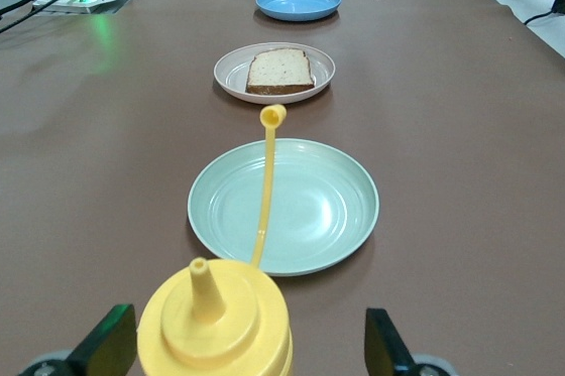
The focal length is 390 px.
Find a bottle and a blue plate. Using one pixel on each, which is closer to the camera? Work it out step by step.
Bottle: at (215, 344), depth ≈ 14.2 cm
Blue plate: at (296, 4), depth ≈ 93.7 cm
Compare the depths: 14.2 < 93.7
Closer to the camera: bottle
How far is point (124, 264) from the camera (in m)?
0.38
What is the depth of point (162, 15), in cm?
92.3
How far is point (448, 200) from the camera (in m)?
0.44
